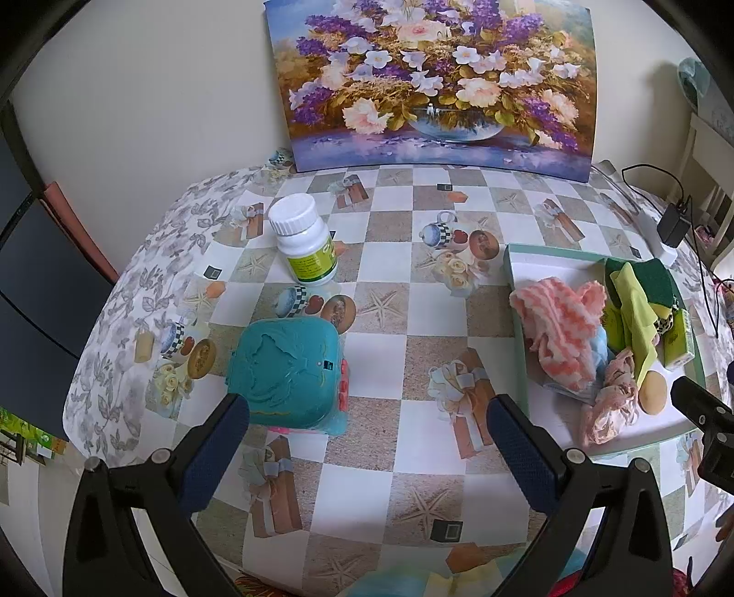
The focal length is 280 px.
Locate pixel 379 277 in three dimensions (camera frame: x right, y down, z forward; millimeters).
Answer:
(16, -45, 328)

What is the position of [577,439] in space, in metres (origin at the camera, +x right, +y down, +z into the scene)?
(0.199, 0.116, 0.190)

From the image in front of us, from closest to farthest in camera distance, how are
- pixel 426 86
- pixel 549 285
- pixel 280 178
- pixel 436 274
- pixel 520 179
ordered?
pixel 549 285, pixel 436 274, pixel 426 86, pixel 520 179, pixel 280 178

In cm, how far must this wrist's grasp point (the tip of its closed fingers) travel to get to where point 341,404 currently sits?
8.6

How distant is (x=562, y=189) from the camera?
377 mm

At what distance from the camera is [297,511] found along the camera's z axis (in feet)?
0.658

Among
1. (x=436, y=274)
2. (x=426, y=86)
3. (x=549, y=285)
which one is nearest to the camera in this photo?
(x=549, y=285)

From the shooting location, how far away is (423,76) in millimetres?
339

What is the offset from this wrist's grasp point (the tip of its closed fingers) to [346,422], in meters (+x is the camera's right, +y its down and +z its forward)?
(-0.017, 0.058, 0.101)

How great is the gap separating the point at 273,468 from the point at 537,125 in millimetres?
635

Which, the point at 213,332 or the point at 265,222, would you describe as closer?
the point at 213,332

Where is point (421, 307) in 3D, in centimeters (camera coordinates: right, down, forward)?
(6.0, -0.9, 29.8)

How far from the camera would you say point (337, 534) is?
7.30 inches

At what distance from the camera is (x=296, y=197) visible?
0.272 meters

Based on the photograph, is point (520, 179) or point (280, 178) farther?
point (280, 178)

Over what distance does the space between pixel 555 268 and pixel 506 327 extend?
117mm

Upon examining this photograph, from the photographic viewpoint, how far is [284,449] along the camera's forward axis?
23.5cm

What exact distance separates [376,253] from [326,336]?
18.5 centimetres

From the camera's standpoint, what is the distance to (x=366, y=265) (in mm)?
341

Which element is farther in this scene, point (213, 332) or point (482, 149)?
point (482, 149)

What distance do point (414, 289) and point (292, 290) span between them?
0.483ft

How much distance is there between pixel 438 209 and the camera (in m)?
0.378

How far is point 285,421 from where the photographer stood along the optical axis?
0.170m

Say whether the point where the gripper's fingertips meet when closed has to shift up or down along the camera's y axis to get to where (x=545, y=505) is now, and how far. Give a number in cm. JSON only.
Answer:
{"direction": "down", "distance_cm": 2.1}

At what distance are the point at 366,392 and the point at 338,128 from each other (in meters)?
0.456

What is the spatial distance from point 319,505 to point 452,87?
0.598m

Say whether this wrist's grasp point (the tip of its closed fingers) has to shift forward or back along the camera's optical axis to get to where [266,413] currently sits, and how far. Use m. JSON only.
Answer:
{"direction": "forward", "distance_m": 0.040}
